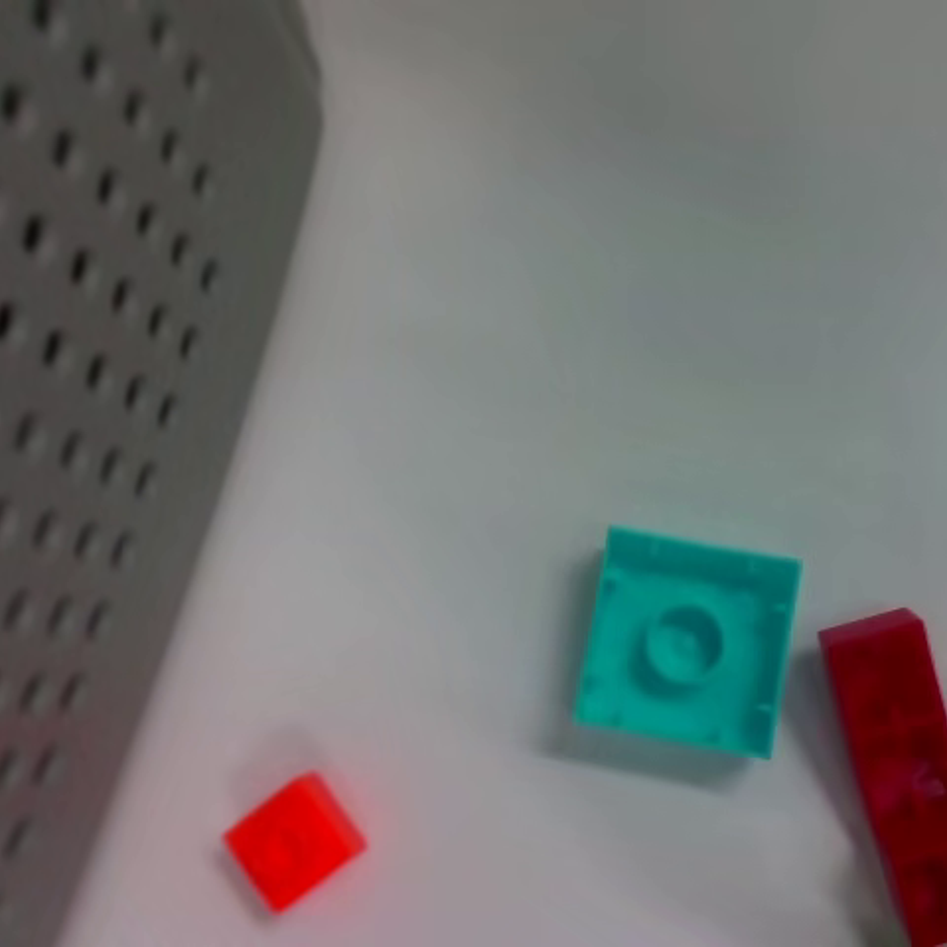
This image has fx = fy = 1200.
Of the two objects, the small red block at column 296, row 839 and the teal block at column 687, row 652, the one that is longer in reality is the teal block.
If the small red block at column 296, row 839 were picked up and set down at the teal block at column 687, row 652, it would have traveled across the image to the right.
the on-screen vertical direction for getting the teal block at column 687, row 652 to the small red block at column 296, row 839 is down
